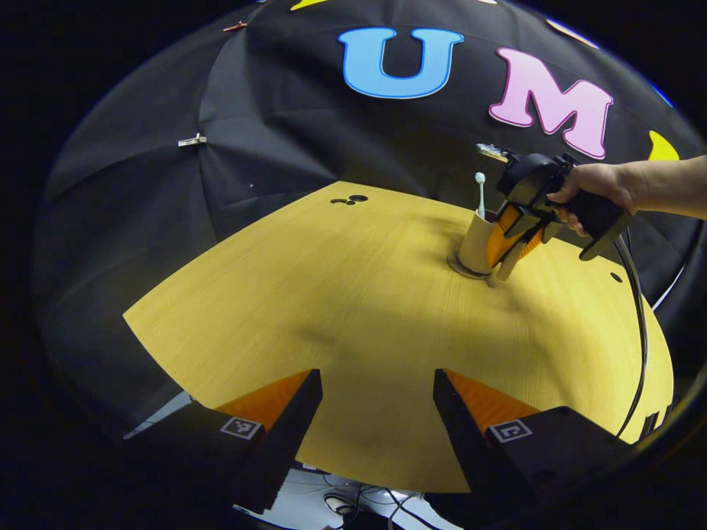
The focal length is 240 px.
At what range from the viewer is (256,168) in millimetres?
657

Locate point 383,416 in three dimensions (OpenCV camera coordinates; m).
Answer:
(0.023, 0.161, 0.178)

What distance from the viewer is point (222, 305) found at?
0.289 metres

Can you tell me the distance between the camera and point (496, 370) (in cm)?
21.3

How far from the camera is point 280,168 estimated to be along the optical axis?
2.212ft

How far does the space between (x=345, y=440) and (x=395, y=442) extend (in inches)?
1.81

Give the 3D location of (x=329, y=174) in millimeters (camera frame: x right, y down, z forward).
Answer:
(-84, -335, 715)

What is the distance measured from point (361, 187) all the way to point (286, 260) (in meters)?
0.470

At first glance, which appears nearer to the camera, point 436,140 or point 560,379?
point 560,379

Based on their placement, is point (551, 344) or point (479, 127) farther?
point (479, 127)

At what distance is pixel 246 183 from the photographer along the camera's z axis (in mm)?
674

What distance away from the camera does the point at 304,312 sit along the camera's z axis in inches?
11.48

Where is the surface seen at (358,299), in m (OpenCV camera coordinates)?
(0.006, 0.053, 0.316)

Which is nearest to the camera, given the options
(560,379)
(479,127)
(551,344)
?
(560,379)

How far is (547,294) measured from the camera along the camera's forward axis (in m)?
0.325

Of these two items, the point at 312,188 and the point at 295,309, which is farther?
the point at 312,188

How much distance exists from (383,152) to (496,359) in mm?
642

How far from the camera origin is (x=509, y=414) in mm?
71

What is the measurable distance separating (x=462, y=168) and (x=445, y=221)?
0.642 feet

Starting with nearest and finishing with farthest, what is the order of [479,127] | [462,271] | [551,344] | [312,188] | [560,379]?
[560,379], [551,344], [462,271], [479,127], [312,188]

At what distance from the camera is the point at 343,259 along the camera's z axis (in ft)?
1.293

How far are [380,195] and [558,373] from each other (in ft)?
2.171

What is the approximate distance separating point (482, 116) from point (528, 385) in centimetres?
64.3
